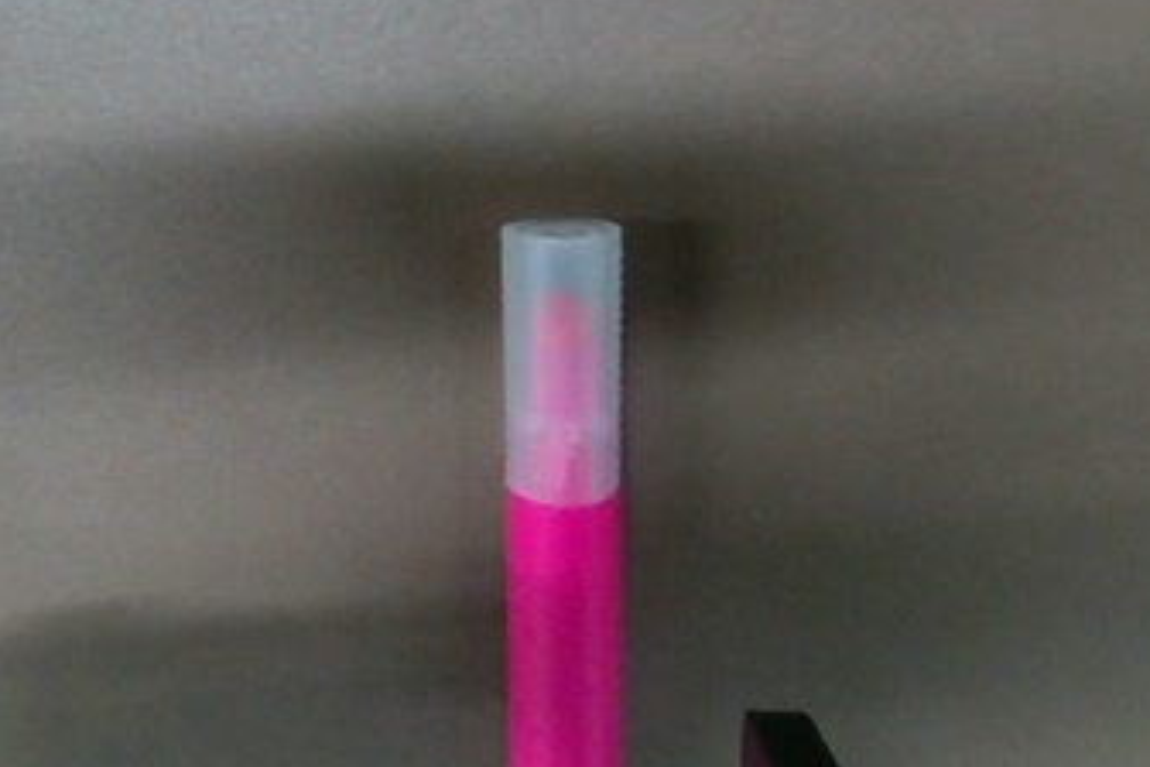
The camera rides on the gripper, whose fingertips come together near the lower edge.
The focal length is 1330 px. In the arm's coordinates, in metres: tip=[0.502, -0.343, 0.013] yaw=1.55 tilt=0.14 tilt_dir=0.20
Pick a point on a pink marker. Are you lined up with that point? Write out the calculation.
Pink marker: pixel (559, 707)
Where the gripper would land: (359, 659)
Gap right in the picture ≈ 0.027 m
Gap up in the picture ≈ -0.001 m
Picture right, in the arm's axes = (cos(yaw), sin(yaw)) = (cos(1.55), sin(1.55)) = (0.021, 1.000)
Picture up, in the arm's axes = (-sin(yaw), cos(yaw)) = (-1.000, 0.021)
Move = gap right * picture right + gap up * picture up = 0.027 * (0.021, 1.000) + (-0.001) * (-1.000, 0.021) = (0.002, 0.027) m
Target = tip + move = (0.502, -0.343) + (0.002, 0.027) = (0.504, -0.316) m
Length of the move = sqrt(0.002^2 + 0.027^2) = 0.027 m
Lined up (within 0.02 m)? 0.027 >= 0.02, so no
